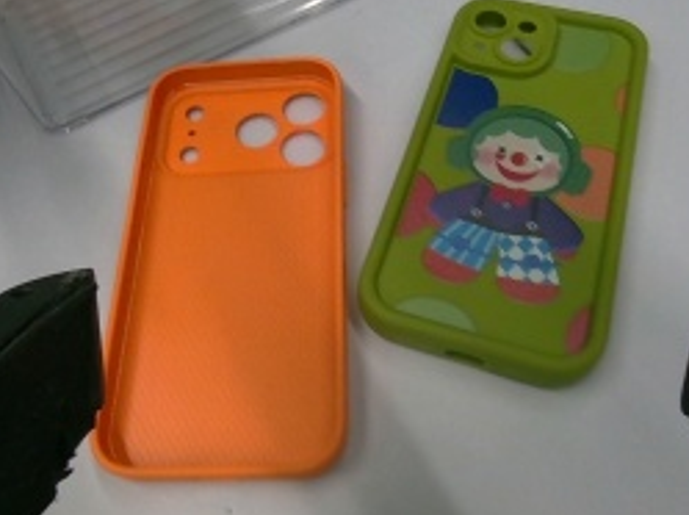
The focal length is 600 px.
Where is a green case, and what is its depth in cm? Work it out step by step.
Position in the image: (488, 278)
Opposite edges: (403, 167), (623, 211)
Apparent size = sqrt((623 - 403)^2 + (211 - 167)^2) = 224 px
Actual size ≈ 7.2 cm
Depth = focal length * actual size / apparent size = 600 * 7.2 / 224 = 19.3 cm
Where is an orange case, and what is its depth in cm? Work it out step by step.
Position in the image: (222, 372)
Opposite edges: (120, 268), (341, 268)
Apparent size = 341 - 120 = 221 px
Actual size ≈ 7.5 cm
Depth = focal length * actual size / apparent size = 600 * 7.5 / 221 = 20.4 cm
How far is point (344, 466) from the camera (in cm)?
17.5
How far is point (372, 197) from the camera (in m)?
0.218
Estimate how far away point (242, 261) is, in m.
0.208
